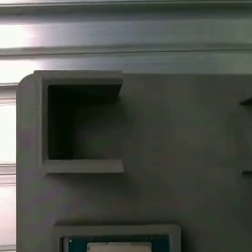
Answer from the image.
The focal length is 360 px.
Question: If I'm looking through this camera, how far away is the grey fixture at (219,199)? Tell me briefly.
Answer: The z-distance from the camera to the grey fixture at (219,199) is 174mm.

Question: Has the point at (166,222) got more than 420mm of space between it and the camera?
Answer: No.

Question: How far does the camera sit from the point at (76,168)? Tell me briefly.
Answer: From the lens, the point at (76,168) is about 131mm away.

